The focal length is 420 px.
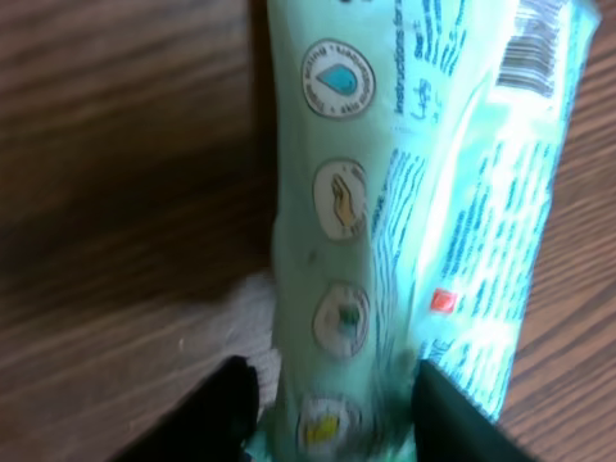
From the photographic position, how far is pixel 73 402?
0.12m

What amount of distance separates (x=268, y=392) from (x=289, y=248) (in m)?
0.07

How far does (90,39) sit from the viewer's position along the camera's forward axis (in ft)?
0.29

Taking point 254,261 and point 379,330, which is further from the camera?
point 254,261

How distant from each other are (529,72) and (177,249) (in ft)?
0.29

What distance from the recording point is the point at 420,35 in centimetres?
7.1

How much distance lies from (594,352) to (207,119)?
0.501ft

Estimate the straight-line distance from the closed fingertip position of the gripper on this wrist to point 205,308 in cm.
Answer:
3.9

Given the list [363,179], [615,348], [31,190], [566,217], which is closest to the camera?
[363,179]

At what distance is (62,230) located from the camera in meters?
0.10

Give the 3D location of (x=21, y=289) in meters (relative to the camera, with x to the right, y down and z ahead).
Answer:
(-0.069, 0.014, 0.104)

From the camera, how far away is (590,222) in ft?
0.42

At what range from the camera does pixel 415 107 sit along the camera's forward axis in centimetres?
7.4

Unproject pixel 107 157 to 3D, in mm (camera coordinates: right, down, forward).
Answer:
(-46, -17, 98)

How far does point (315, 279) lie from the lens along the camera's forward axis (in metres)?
0.07

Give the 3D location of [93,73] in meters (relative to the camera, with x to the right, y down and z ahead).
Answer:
(-0.046, -0.034, 0.092)

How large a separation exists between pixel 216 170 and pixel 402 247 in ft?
0.17

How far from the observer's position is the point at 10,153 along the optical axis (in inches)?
3.70

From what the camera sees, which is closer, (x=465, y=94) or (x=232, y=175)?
(x=465, y=94)

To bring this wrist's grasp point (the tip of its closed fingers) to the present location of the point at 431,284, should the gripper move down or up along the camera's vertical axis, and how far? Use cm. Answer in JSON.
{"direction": "up", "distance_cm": 2.3}

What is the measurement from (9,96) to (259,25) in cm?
5.5

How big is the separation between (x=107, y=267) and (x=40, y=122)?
1.42 inches

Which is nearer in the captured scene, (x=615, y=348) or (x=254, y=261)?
(x=254, y=261)

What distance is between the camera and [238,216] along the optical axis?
10.7 centimetres

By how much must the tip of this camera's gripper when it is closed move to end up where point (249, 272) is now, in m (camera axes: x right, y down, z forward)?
(-0.020, -0.023, 0.017)

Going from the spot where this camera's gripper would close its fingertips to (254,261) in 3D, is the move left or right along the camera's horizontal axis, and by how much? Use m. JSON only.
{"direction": "left", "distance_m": 0.018}

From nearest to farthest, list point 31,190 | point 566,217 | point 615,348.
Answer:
point 31,190 < point 566,217 < point 615,348
